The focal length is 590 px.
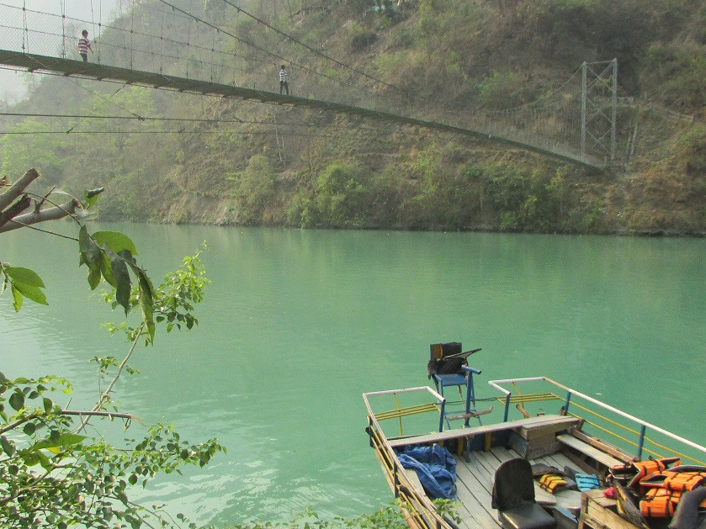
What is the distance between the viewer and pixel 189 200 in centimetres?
4245

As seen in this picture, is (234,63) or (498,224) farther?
(234,63)

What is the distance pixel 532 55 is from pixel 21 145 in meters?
45.1

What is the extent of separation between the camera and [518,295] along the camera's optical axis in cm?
1441

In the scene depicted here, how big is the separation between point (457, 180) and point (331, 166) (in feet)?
24.2

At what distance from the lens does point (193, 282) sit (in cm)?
292

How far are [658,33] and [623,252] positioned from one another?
18.1 meters

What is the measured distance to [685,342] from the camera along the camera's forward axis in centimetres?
1051

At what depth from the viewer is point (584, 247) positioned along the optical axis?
22359 mm

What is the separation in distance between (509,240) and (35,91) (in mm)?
68274

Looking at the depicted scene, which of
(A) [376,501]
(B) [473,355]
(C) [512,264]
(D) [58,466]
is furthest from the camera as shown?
(C) [512,264]

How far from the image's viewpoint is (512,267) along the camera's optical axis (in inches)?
731

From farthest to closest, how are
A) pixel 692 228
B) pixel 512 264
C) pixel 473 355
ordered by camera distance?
pixel 692 228, pixel 512 264, pixel 473 355

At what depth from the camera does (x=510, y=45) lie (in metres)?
35.3

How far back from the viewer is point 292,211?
3475 cm

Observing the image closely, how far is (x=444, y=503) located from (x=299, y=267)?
1687 cm

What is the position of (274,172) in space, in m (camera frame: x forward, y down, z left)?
(38.52, -5.94, 5.09)

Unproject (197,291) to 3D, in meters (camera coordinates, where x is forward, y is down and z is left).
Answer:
(2.96, 0.14, 0.78)

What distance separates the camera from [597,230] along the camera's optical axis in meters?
25.9

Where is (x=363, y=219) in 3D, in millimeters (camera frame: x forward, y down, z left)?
(31962, -2390, -572)

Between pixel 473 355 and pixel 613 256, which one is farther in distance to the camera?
pixel 613 256

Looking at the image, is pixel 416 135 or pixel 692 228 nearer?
pixel 692 228

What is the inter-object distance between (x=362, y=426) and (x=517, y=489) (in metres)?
3.62
